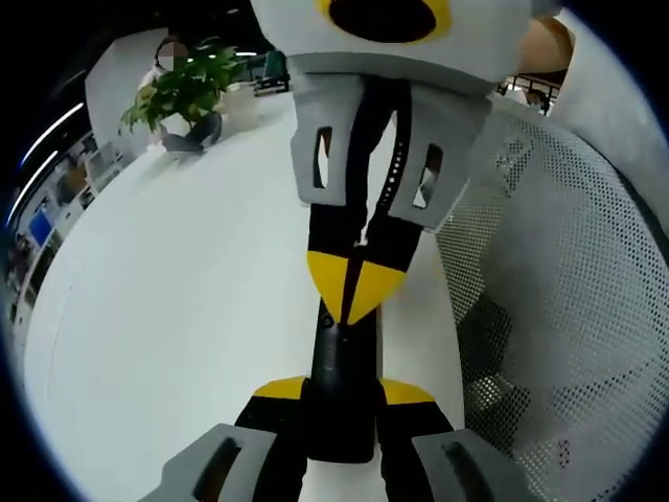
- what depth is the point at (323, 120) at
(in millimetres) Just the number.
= 78
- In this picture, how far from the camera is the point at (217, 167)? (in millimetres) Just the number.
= 322
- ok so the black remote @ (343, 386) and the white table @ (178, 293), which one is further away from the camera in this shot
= white table
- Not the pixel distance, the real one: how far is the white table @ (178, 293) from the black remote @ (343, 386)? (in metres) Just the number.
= 0.171
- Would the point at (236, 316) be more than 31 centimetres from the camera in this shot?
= No.
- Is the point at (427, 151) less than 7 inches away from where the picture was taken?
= Yes.
